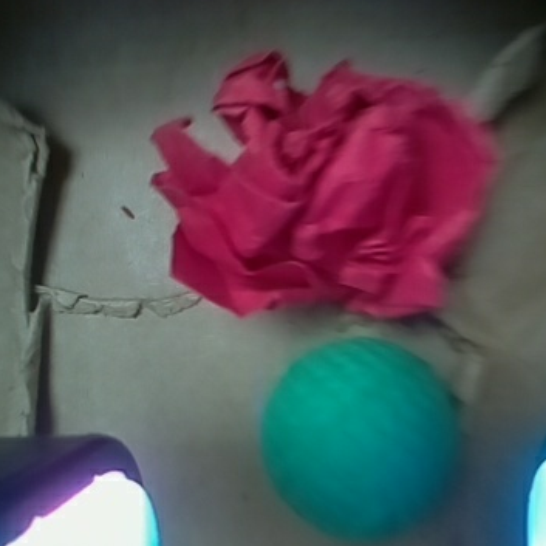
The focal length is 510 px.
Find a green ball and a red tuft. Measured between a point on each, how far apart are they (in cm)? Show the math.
Green ball: pixel (362, 433), depth ≈ 8.7 cm
Red tuft: pixel (330, 208), depth ≈ 8.4 cm
Difference across the image ≈ 3.8 cm
Depth difference = 8.7 - 8.4 = 0.3 cm
Distance = √(difference across the image² + depth difference²) = √(3.8² + 0.3²) = 3.8 cm
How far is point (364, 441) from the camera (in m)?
0.09
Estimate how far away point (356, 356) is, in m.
0.10
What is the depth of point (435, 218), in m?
0.09
